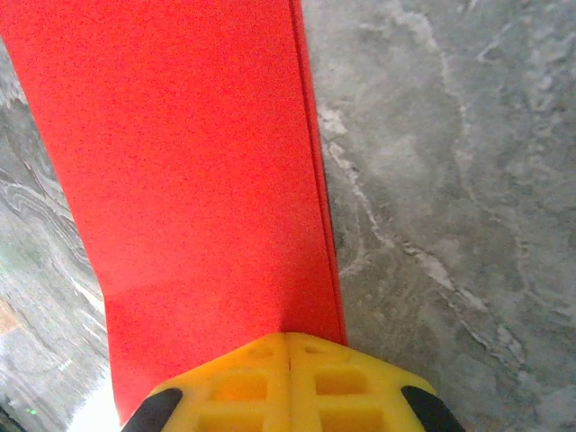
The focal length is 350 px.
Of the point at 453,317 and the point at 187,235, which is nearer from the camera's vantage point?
the point at 453,317

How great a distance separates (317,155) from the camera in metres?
0.069

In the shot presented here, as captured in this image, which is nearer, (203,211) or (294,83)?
(294,83)

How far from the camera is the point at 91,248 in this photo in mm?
123

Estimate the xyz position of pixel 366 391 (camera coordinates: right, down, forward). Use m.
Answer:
(0.015, 0.034, 0.068)

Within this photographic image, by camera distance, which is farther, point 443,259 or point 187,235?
point 187,235

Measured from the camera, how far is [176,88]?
79mm

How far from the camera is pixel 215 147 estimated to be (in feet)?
0.262

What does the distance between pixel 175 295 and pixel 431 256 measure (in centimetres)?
7.8

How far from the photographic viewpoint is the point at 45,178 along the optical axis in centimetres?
12.9

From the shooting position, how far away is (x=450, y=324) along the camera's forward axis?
0.067 meters

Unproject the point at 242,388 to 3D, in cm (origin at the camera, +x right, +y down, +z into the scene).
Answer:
(-1.0, 3.5, 7.2)

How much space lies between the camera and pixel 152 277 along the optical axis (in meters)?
0.111

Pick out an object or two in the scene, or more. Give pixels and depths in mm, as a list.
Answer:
- paper (199, 162): 84 mm

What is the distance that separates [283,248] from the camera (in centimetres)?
8.1

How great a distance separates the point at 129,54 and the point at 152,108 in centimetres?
1.3

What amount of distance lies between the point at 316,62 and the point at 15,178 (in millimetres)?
142

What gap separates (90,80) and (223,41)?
0.047 m
